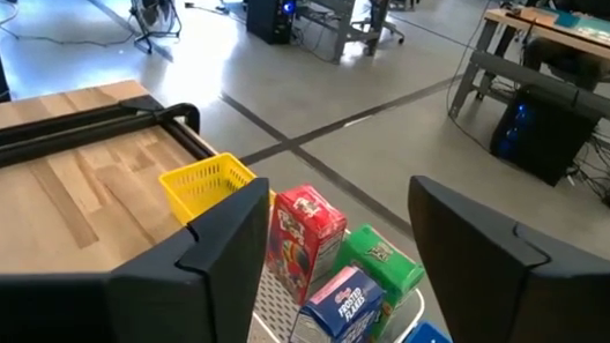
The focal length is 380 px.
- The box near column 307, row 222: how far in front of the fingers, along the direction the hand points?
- Around 9.0 in
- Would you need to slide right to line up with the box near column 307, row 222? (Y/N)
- N
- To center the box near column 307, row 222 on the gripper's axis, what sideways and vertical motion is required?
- Left by 0.6 in / down by 6.5 in
